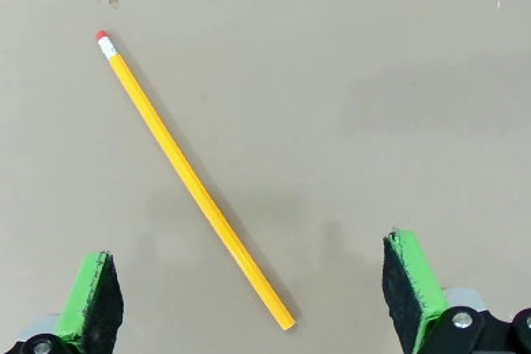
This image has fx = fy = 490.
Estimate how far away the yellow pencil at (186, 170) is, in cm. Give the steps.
Real size ≈ 18.5 cm
Opposite edges: (97, 35), (290, 329)
Apparent size = sqrt((290 - 97)^2 + (329 - 35)^2) = 352 px
Depth = focal length * real size / apparent size = 490 * 18.5 / 352 = 25.8 cm
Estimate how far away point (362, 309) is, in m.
0.23
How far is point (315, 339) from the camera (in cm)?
23.3
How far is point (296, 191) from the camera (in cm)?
24.3
